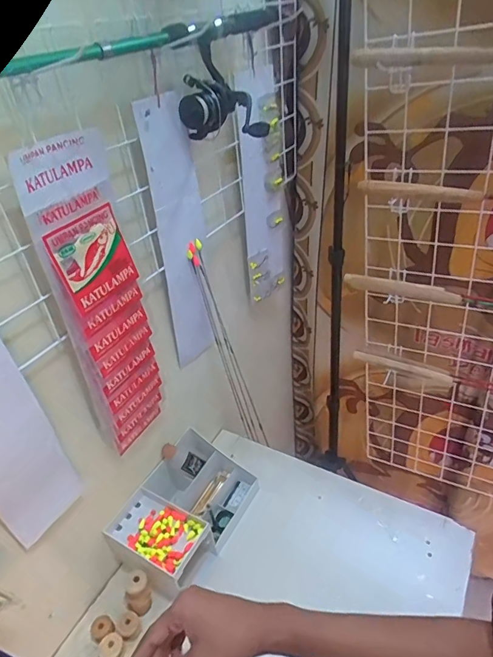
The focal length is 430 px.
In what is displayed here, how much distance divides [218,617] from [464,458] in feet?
2.539

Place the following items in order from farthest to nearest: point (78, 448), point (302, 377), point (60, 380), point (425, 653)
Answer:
point (302, 377), point (78, 448), point (60, 380), point (425, 653)

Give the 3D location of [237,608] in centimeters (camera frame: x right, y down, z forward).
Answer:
(-0.8, 26.7, 41.4)

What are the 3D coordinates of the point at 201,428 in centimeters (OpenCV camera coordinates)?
(-8.9, 19.6, 85.3)

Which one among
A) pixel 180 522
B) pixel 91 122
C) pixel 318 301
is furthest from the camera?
pixel 318 301

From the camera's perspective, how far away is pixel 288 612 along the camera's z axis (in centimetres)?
40.9

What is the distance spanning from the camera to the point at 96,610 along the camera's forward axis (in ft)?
2.214

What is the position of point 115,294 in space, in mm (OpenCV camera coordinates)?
(-160, -41, 530)

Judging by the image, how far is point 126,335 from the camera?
56.8 cm

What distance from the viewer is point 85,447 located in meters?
0.607

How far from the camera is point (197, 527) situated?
66.9 centimetres

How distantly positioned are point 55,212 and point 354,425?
1007 millimetres

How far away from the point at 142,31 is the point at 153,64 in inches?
1.38

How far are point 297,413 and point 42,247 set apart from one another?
3.212ft

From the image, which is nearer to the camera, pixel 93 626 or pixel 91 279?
pixel 91 279

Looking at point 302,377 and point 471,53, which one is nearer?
point 471,53

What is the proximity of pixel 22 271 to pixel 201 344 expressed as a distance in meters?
0.346

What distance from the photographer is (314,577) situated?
2.310 feet

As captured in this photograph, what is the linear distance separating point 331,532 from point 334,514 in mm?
30

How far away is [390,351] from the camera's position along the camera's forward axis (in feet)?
2.891

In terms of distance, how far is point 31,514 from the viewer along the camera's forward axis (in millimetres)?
527

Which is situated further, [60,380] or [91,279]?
[60,380]

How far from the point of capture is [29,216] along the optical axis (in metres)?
0.427
